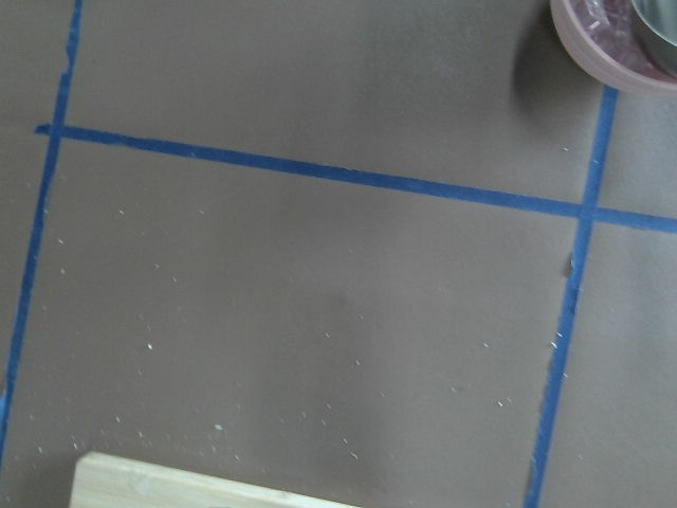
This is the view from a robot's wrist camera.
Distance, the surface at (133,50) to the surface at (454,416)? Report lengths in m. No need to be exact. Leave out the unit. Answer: 0.36
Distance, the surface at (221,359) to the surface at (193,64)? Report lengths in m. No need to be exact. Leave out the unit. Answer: 0.22
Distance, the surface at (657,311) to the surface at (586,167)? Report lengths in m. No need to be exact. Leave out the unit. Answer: 0.11
